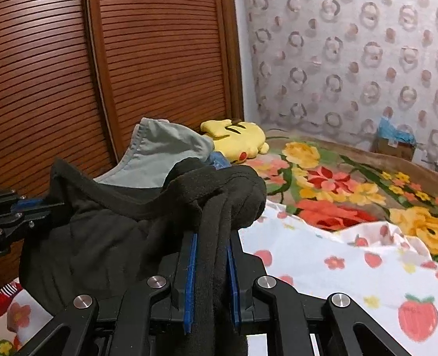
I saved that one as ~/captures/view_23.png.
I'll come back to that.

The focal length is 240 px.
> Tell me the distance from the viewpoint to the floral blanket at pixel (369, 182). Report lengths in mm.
approximately 911 mm
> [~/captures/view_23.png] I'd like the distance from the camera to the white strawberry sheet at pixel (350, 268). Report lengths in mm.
approximately 285 mm
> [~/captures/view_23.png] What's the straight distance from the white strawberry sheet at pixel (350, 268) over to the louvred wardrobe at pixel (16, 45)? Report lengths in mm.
approximately 835 mm
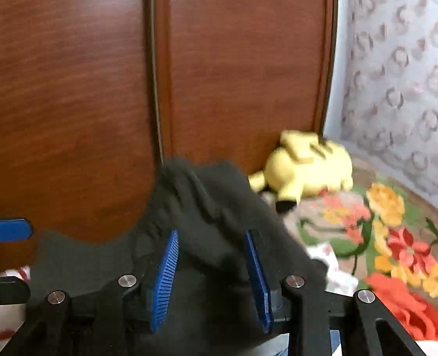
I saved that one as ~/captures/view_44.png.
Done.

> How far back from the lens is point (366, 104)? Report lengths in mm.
approximately 1557 mm
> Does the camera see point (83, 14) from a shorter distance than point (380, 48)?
yes
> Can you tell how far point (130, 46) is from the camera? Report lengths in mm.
approximately 444 mm
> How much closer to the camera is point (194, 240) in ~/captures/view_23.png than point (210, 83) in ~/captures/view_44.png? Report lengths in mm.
514 mm
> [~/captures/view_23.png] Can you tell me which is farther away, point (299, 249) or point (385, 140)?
point (385, 140)
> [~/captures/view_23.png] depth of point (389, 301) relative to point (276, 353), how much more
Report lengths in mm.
approximately 172 mm
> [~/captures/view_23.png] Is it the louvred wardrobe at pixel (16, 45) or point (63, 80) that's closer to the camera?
the louvred wardrobe at pixel (16, 45)
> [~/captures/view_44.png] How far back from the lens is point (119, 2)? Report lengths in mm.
approximately 378 mm
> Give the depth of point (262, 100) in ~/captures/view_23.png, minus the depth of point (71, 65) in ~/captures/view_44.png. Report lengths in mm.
1745 mm
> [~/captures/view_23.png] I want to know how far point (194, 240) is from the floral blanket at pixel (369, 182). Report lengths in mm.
approximately 1034 mm
